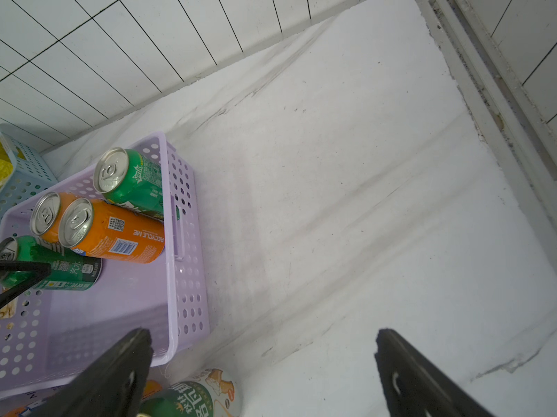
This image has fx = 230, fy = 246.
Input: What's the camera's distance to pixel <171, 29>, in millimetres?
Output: around 387 mm
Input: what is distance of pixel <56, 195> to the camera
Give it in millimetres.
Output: around 278 mm
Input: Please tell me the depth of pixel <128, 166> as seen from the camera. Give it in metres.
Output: around 0.255 m
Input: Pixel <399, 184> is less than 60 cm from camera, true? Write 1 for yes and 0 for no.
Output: 1
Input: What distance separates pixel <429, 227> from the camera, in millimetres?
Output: around 257 mm
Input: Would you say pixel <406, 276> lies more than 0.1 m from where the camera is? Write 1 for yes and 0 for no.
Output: 1
